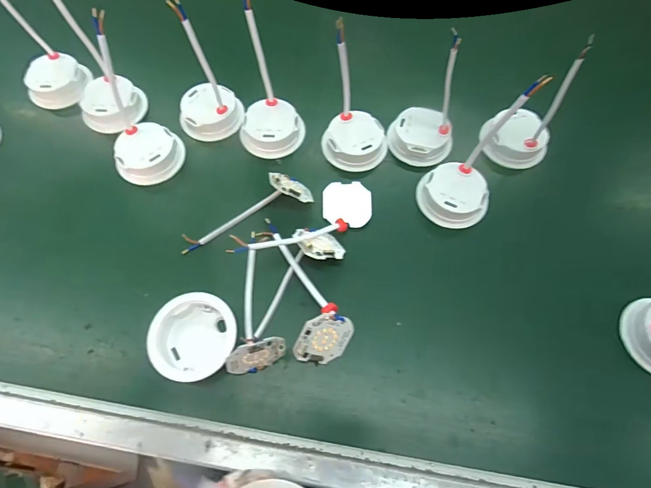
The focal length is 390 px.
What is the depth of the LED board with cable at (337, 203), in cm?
36.2
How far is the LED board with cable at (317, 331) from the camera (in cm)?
34.1
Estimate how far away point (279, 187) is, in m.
0.363
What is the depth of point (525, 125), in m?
0.339
